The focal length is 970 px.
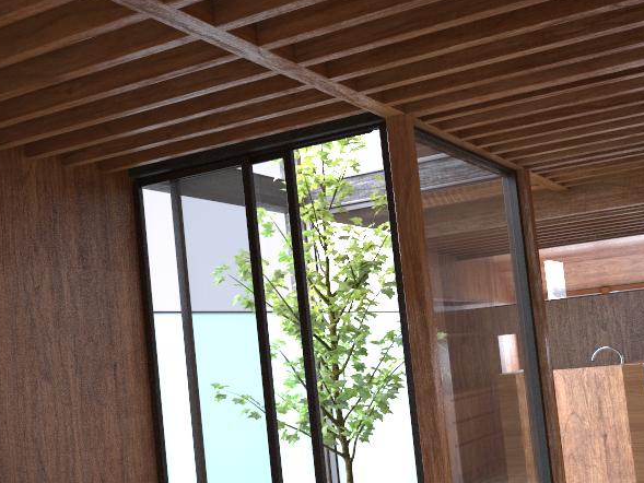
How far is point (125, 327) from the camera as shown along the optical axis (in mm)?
5168

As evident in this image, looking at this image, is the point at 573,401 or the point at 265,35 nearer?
the point at 265,35

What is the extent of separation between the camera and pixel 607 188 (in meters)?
7.55

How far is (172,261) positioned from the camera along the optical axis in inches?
208

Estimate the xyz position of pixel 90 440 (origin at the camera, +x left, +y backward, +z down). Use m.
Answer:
(1.17, -4.77, 1.01)

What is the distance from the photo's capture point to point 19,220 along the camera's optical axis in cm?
457

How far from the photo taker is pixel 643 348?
9343 mm

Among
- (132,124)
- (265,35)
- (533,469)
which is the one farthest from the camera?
(533,469)

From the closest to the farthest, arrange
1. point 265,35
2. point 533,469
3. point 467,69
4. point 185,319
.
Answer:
point 265,35 → point 467,69 → point 185,319 → point 533,469

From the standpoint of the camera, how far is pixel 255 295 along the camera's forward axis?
501cm

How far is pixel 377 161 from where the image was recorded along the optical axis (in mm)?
7044

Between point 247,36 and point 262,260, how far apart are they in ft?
6.12

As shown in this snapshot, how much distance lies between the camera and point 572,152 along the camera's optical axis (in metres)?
6.23

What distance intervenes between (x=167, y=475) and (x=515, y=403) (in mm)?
2149

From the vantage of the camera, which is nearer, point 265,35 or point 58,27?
point 58,27

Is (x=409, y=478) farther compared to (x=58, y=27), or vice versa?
(x=409, y=478)

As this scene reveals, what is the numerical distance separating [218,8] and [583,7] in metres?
1.29

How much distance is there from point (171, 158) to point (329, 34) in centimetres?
186

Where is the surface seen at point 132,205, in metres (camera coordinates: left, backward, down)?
(1.06, -5.39, -0.20)

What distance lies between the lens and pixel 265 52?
139 inches

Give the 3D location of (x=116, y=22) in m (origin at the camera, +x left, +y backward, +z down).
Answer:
(0.65, -3.06, -0.69)

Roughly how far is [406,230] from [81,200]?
170 centimetres

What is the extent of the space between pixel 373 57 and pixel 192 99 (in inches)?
33.8
